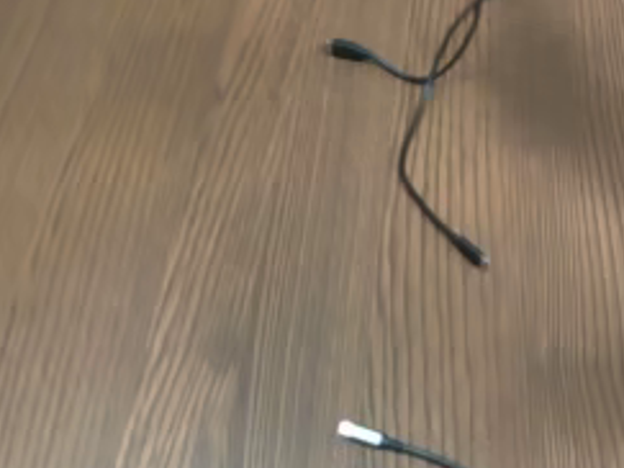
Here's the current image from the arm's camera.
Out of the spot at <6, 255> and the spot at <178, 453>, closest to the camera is the spot at <178, 453>.
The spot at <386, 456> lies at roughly 550 millimeters from the camera.
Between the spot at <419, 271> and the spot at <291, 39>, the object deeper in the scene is the spot at <291, 39>.
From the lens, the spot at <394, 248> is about 656 millimeters away.
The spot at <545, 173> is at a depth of 692 millimeters.
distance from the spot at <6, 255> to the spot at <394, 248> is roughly 317 millimeters
